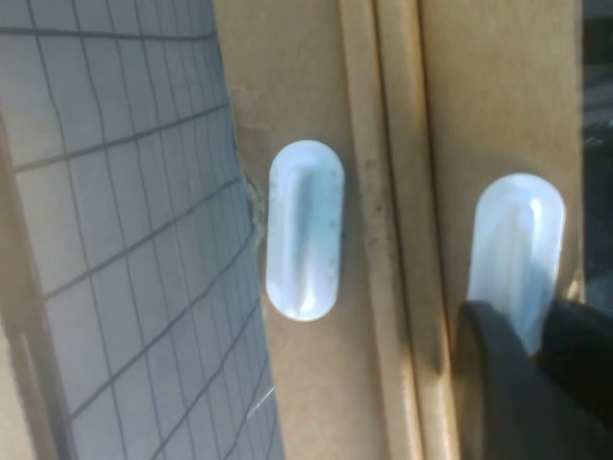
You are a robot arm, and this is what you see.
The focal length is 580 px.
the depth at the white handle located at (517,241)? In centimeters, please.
11.1

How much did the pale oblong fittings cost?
I can't tell what they cost from this photo.

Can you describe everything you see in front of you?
I see two tan panels side by side, each with a pale, rounded oblong fitting that looks like a recessed door pull. To the left is a light grey surface with a grid of dark lines, possibly wire mesh or tiles. Something dark and blurry, probably part of the gripper, covers the lower right corner.

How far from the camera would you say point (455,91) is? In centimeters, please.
11.2

